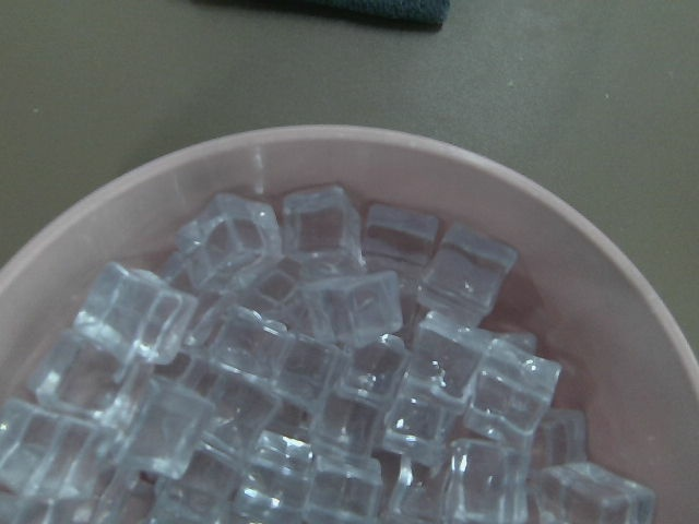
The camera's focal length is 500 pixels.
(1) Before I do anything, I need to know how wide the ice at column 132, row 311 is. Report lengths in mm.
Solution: 29 millimetres
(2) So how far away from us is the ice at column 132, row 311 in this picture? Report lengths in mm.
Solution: 145 millimetres
